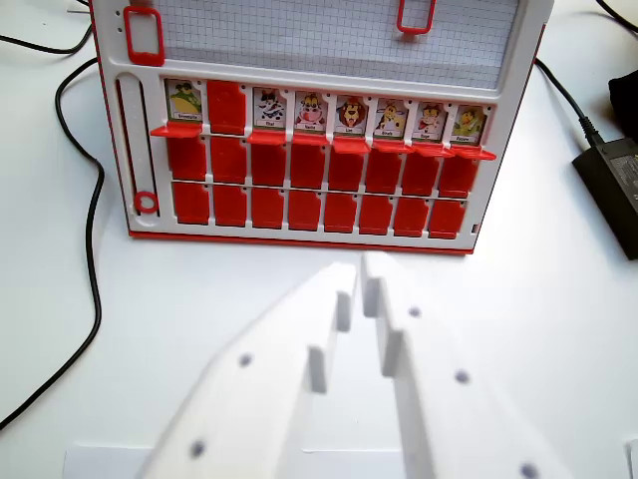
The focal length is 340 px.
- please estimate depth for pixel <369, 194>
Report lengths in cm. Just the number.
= 29.2
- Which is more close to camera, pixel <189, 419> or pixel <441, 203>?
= pixel <189, 419>
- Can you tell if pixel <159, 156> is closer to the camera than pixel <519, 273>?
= Yes
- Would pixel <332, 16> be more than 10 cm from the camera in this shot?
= Yes
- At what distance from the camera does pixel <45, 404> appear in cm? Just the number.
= 23.3
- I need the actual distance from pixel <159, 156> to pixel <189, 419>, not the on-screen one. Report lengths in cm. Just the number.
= 25.7
